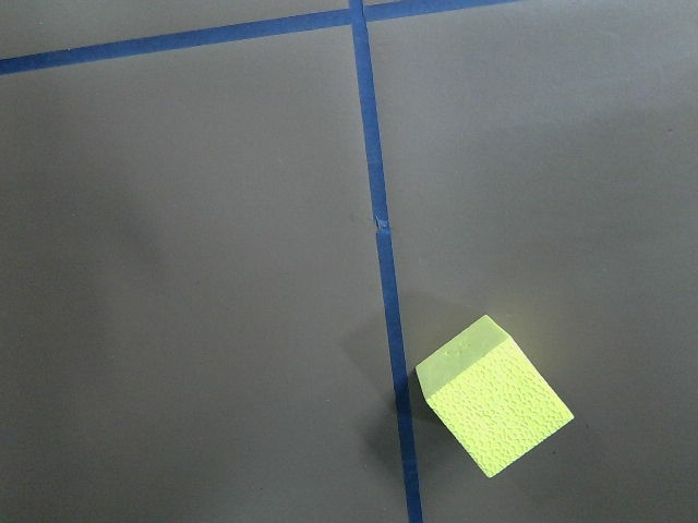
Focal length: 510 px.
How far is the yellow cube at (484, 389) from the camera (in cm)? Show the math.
Actual size ≈ 8.1 cm
Edge pixels: (447, 342), (531, 448)
Size in pixels = sqrt((531 - 447)^2 + (448 - 342)^2) = 135 px
Depth = focal length * actual size / size in pixels = 510 * 8.1 / 135 = 30.6 cm
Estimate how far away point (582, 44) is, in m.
0.316
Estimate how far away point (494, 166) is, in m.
0.326
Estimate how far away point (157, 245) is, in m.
0.337
